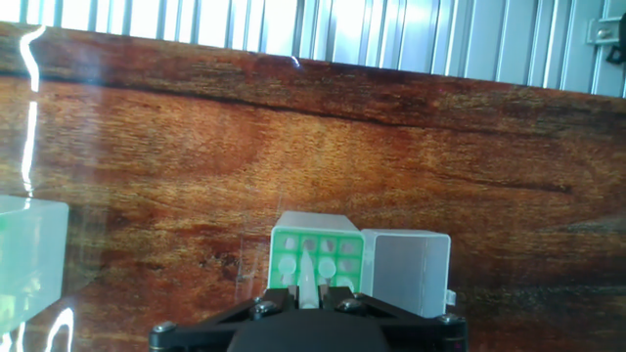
(1) I'd like the distance from the camera to the shorter green-topped box at pixel (312, 225). A rough figure will do.
Solution: About 44cm from the camera.
(2) Guess how far point (160, 128) is from the lens. A rough figure will do.
Solution: The camera is 53cm from point (160, 128).
(3) For this image, determine the depth of point (185, 163). A rough figure will do.
Solution: It's about 53cm away.
(4) Report the depth value at point (354, 65). A rough figure will do.
Solution: The depth is 53cm.
